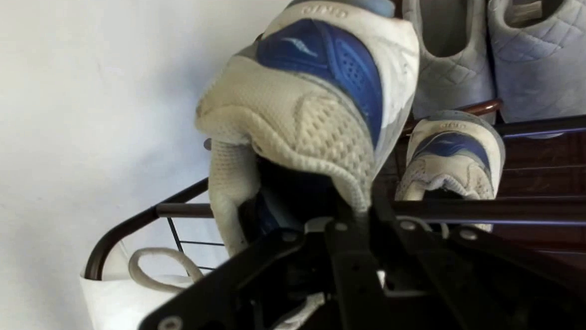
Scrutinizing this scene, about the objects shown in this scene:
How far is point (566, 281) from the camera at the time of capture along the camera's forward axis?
0.319 feet

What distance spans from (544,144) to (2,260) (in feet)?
2.422

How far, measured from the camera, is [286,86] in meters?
0.130

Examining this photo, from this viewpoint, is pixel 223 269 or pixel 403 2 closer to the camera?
pixel 223 269

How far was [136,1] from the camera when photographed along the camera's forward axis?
0.711 m

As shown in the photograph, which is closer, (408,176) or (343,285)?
(343,285)

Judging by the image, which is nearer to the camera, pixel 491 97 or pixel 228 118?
pixel 228 118

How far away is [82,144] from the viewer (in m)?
0.614

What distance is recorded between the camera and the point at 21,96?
0.541m

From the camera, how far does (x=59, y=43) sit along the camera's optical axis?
1.932ft

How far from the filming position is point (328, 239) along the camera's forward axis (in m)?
0.119

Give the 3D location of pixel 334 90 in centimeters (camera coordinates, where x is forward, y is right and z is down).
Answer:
(13.3, 1.5, -2.7)

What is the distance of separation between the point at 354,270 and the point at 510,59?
384 mm

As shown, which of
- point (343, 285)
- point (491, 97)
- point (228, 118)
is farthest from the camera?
point (491, 97)

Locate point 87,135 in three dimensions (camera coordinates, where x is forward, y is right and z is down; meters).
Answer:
(0.621, -0.350, -0.051)

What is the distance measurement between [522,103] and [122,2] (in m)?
0.680

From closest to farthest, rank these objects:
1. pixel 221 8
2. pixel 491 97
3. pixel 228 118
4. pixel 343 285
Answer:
pixel 343 285 → pixel 228 118 → pixel 491 97 → pixel 221 8

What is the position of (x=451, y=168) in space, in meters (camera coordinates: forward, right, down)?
(0.287, 0.123, 0.003)

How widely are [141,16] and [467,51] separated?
60.5 cm

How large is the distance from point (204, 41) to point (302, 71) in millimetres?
791

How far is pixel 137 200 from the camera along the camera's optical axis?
0.696m

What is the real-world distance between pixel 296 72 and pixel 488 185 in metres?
0.244

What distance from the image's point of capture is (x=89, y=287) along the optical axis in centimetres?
31.7
